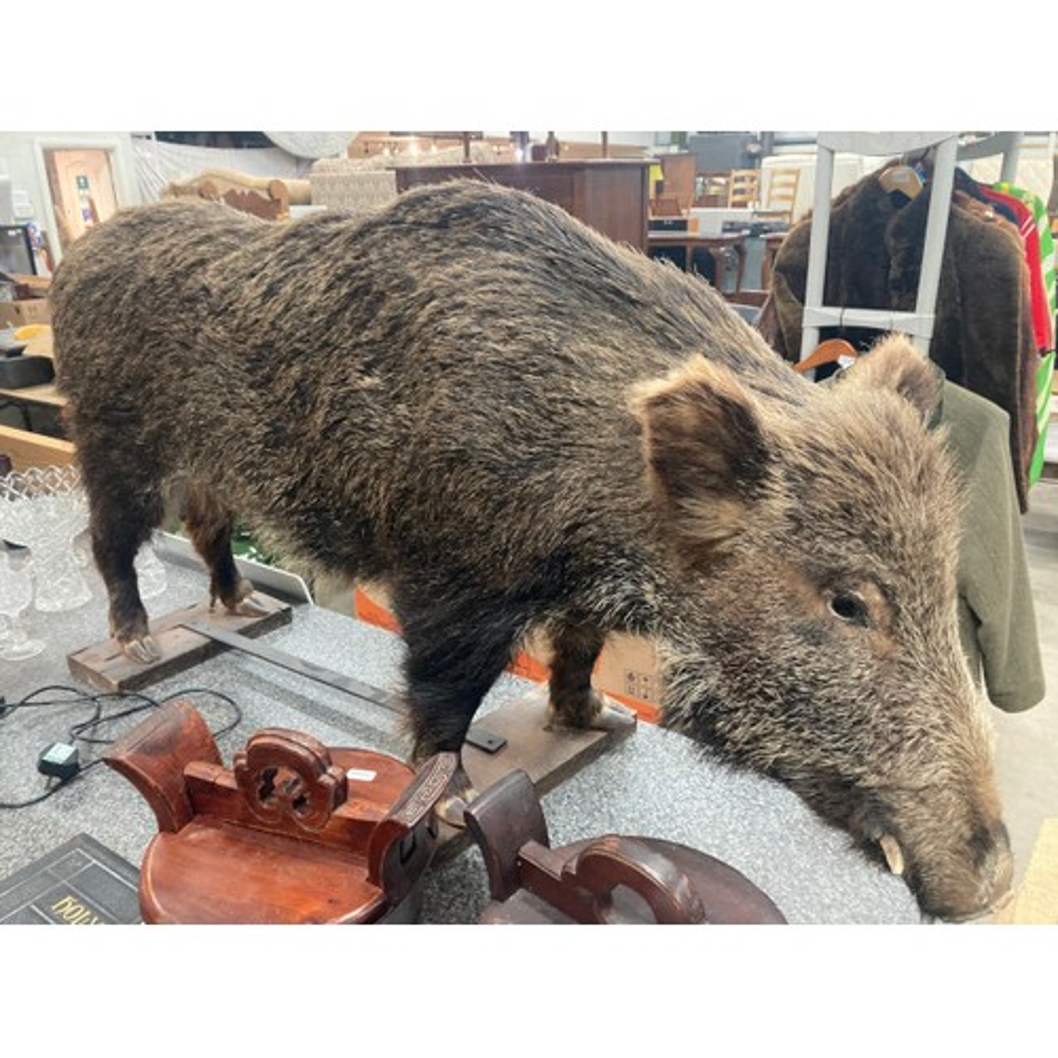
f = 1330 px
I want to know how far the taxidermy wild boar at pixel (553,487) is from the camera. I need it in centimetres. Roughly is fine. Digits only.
134

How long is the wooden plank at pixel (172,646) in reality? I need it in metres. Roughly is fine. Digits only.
0.34

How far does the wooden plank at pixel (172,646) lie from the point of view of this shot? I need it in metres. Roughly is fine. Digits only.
2.02

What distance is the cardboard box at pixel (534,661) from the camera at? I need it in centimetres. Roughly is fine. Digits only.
208

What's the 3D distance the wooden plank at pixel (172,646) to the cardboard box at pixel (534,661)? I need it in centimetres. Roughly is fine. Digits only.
55

